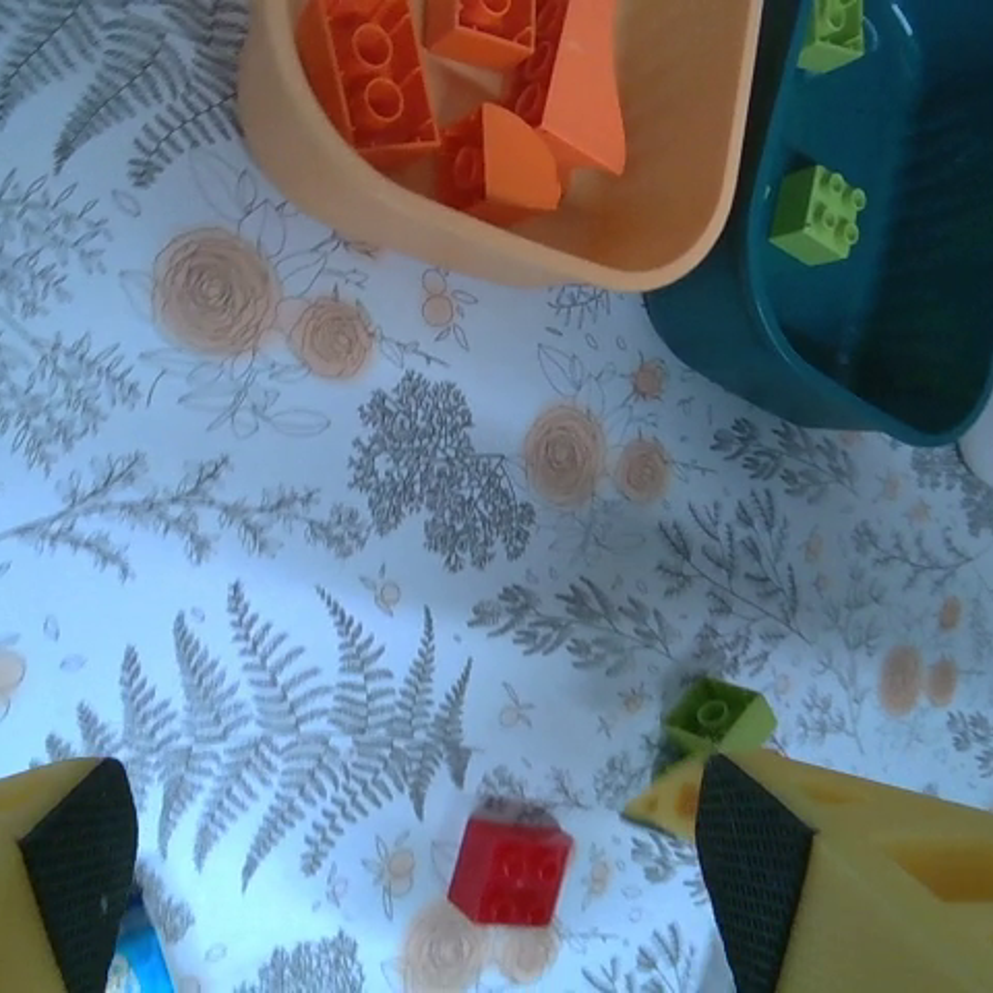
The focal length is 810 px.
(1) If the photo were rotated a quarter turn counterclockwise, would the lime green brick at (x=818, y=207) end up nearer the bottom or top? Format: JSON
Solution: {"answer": "top"}
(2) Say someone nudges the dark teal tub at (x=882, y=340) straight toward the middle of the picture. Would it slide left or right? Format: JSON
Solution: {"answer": "left"}
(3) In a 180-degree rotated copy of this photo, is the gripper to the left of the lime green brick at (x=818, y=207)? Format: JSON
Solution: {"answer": "no"}
